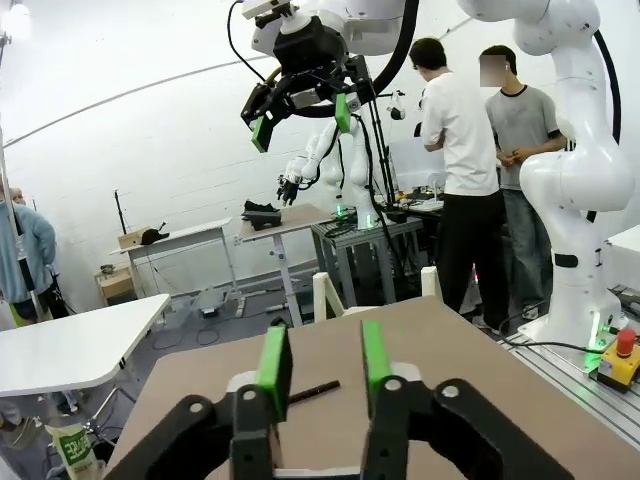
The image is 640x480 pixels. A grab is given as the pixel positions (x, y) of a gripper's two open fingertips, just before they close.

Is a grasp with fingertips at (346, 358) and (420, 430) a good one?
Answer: Yes

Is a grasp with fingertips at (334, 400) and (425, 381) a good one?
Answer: Yes

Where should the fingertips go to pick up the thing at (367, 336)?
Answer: [[348, 394], [411, 383]]

